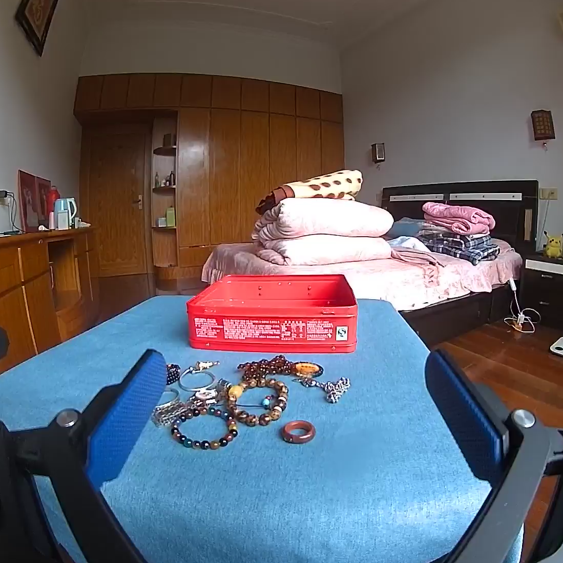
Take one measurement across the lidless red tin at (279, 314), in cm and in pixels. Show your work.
True size ≈ 24.2 cm
Opposite edges: (187, 314), (357, 314)
Size in the image = 357 - 187 = 170 px
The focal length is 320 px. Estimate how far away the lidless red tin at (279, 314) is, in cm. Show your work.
Depth = focal length * true size / size in the image = 320 * 24.2 / 170 = 45.6 cm
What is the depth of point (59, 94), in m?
2.141
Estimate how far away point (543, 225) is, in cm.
191.3
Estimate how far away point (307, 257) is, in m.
1.464
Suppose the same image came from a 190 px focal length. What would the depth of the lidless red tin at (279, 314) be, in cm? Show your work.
Depth = focal length * true size / size in the image = 190 * 24.2 / 170 = 27.0 cm
